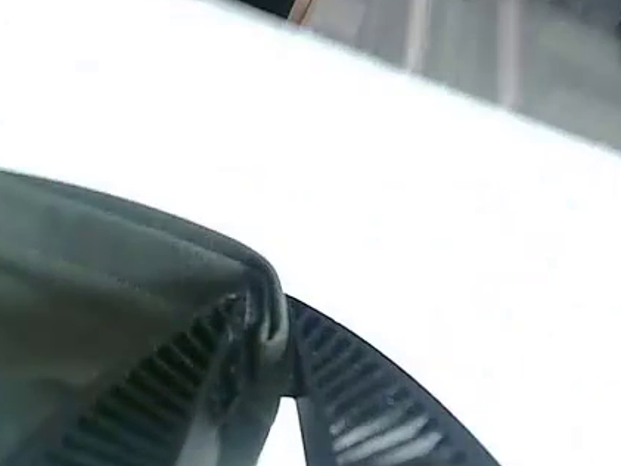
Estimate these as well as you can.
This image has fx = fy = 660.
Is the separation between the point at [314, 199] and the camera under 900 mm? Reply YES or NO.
YES
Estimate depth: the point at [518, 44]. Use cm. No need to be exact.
176 cm
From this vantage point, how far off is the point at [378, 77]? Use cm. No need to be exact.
42 cm
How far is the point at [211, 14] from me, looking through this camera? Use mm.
398 mm
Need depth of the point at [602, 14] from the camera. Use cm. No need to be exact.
195 cm
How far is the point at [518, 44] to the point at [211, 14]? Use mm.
1538 mm
